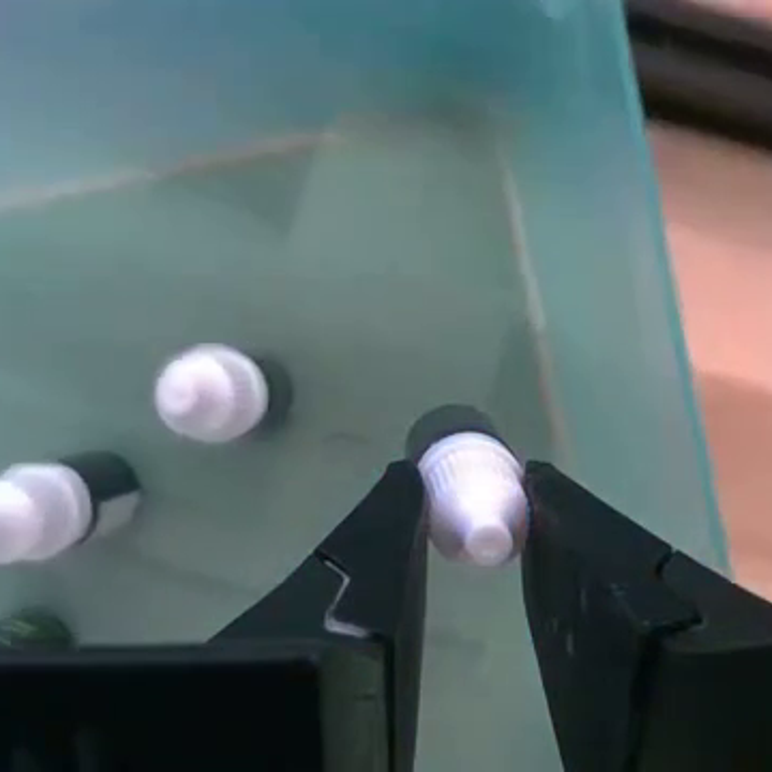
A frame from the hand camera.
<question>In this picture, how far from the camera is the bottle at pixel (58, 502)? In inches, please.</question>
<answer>approx. 5.1 inches</answer>
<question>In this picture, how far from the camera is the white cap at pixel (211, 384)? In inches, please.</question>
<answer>approx. 4.9 inches</answer>
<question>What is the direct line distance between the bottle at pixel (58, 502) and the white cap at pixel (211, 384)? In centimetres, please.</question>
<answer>approx. 3.8 centimetres</answer>
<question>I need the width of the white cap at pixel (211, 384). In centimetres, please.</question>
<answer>approx. 1.9 centimetres</answer>
